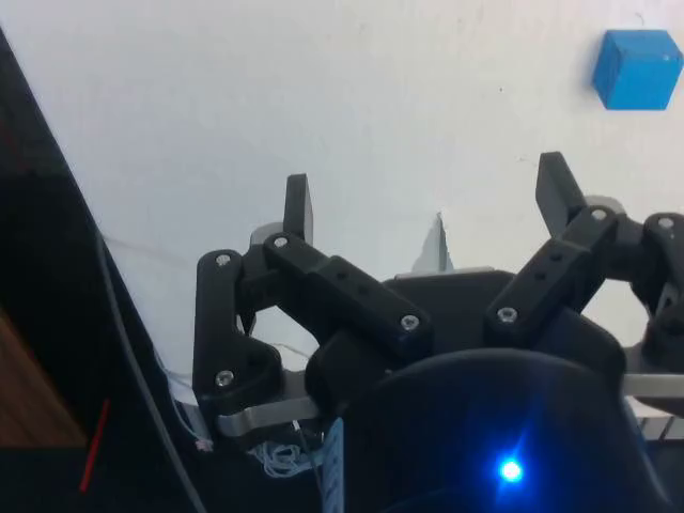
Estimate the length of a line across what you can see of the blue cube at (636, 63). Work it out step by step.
True span ≈ 6.5 cm
Edges: (636, 30), (636, 110)
Span in the image = 110 - 30 = 80 px
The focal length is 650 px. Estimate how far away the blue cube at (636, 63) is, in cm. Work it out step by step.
Depth = focal length · true span / span in the image = 650 · 6.5 / 80 = 52.8 cm
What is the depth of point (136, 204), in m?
0.698
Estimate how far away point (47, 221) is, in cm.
137.4
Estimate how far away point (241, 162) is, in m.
0.654
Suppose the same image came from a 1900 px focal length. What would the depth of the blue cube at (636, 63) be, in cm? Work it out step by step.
Depth = focal length · true span / span in the image = 1900 · 6.5 / 80 = 154.4 cm
